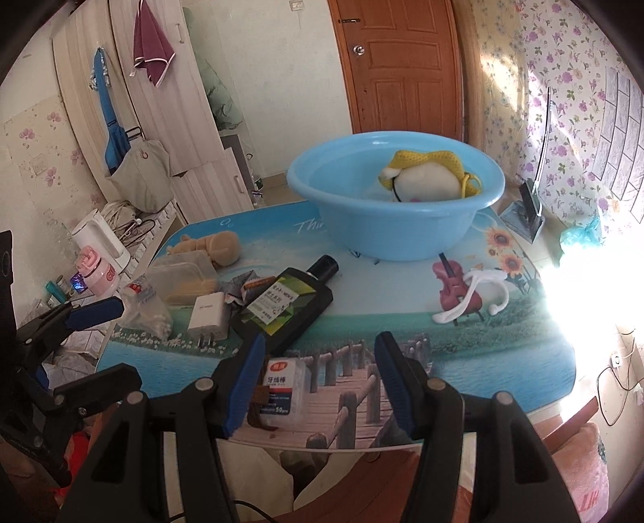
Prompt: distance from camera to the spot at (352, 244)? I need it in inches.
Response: Looking through the camera, the spot at (352, 244) is about 10.5 in away.

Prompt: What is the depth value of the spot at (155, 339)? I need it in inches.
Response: Looking through the camera, the spot at (155, 339) is about 9.6 in away.

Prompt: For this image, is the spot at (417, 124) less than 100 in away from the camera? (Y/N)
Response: Y

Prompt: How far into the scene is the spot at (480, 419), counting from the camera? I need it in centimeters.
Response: The spot at (480, 419) appears at a camera distance of 6.0 cm.

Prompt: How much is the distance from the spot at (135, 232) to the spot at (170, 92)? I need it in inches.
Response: The actual distance between the spot at (135, 232) and the spot at (170, 92) is close to 22.2 in.

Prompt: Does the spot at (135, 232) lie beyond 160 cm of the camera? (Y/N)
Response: N

